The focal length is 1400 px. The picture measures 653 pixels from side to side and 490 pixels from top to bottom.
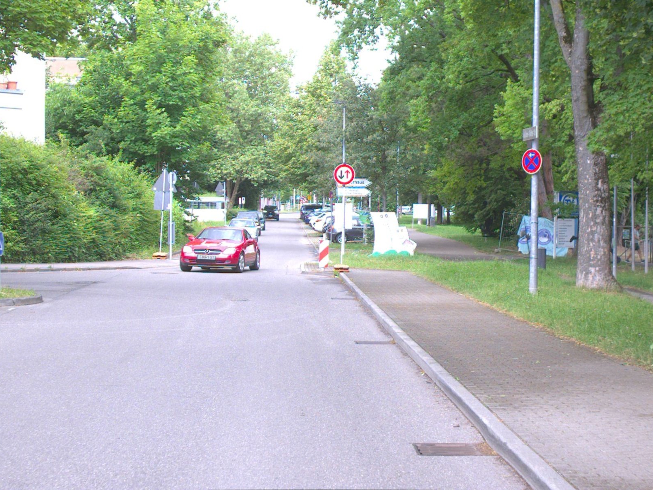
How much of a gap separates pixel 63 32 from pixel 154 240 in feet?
68.4

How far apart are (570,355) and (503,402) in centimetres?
399

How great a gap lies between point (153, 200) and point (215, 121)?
14006 mm

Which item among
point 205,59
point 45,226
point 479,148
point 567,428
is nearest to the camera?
point 567,428

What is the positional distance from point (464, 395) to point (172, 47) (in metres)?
50.5

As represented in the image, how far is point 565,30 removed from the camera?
28.3 meters

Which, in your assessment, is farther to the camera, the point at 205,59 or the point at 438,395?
the point at 205,59

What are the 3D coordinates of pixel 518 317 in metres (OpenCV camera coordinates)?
(2.84, 1.07, 20.79)

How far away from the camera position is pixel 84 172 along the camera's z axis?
43066mm

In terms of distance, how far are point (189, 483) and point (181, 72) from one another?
53.5m

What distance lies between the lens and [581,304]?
70.0 ft

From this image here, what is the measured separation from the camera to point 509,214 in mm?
77217

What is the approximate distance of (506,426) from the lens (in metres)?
9.96

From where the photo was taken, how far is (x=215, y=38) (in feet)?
205

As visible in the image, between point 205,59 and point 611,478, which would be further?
point 205,59

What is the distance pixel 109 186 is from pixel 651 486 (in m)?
36.5

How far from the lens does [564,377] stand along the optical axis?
12931 millimetres

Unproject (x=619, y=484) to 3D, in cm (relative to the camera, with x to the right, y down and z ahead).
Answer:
(161, 131, 770)

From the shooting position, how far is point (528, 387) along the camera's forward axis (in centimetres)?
1226

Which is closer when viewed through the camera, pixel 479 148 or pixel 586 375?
pixel 586 375

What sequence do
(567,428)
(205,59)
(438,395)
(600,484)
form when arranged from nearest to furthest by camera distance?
1. (600,484)
2. (567,428)
3. (438,395)
4. (205,59)

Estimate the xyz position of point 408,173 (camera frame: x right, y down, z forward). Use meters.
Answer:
(3.26, -2.82, 55.53)

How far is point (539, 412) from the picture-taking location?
10630mm
